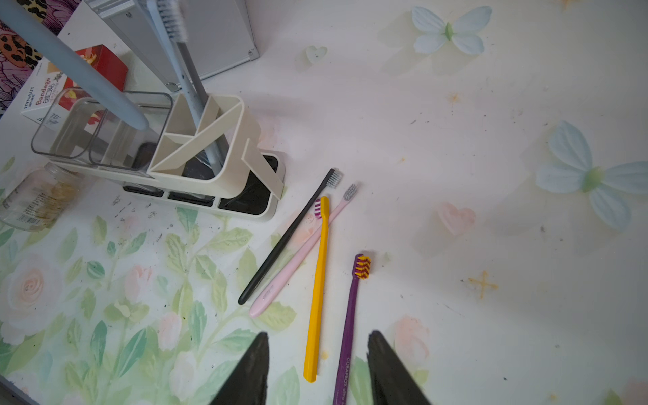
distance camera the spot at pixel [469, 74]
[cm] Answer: 29.8 cm
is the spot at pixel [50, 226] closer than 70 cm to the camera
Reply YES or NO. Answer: YES
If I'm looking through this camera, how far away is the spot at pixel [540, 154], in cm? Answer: 25.5 cm
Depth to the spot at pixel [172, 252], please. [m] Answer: 0.298 m
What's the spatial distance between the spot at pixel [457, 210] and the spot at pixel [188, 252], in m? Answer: 0.330 m
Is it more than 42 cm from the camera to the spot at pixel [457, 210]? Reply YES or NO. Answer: NO
